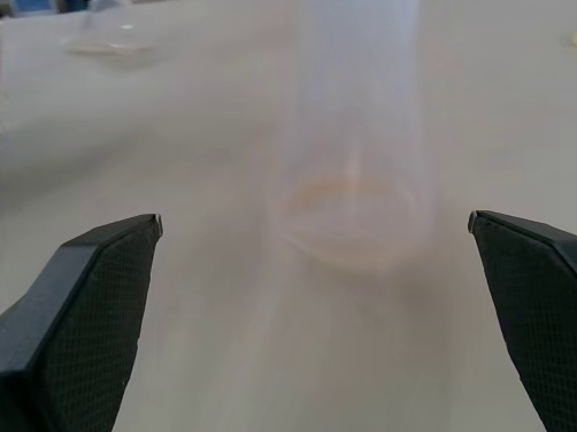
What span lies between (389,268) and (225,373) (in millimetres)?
95

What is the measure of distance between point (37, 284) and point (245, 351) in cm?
13.7

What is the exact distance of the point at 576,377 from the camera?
67 millimetres

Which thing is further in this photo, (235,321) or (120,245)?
(235,321)

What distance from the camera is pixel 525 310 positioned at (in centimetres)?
8.0

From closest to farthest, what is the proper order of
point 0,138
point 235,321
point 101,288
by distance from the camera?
point 101,288, point 235,321, point 0,138

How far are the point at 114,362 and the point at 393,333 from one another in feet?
0.47

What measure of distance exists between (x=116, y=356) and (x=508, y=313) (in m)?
0.07

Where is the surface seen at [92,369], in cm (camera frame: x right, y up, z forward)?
(-2.9, -2.3, 6.8)

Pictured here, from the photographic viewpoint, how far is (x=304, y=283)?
22.5 cm

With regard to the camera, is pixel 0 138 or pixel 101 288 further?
pixel 0 138

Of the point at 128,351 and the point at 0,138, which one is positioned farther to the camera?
the point at 0,138

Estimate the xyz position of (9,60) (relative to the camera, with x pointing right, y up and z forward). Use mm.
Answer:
(-300, 168, 486)

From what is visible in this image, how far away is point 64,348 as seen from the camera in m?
0.06

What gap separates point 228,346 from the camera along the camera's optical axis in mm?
197

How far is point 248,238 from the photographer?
252mm

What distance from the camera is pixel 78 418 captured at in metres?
0.07

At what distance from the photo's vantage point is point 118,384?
77mm

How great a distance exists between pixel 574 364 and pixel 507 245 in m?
0.03

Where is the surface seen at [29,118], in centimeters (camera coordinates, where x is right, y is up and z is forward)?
(-21.9, 8.2, 38.3)

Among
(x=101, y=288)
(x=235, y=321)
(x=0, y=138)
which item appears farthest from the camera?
(x=0, y=138)

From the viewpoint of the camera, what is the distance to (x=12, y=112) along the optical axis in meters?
0.39

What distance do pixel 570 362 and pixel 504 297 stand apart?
0.02 meters
